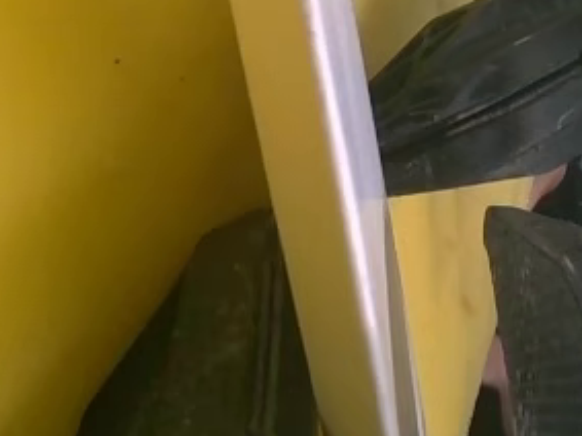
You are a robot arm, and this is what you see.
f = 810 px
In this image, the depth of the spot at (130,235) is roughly 2.9 inches.
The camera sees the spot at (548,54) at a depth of 4.9 inches.
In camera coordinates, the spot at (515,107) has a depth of 4.8 inches.
